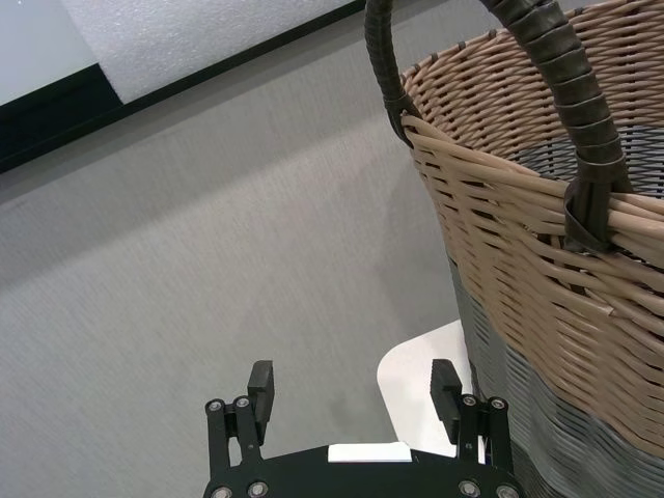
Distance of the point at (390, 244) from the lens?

~593 millimeters

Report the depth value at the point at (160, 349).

~573 millimeters

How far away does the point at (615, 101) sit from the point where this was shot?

~393 millimeters

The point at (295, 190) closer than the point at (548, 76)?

no

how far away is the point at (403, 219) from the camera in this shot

~582 millimeters

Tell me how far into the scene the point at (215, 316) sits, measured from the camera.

~572 millimeters

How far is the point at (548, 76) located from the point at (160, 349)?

~577 millimeters

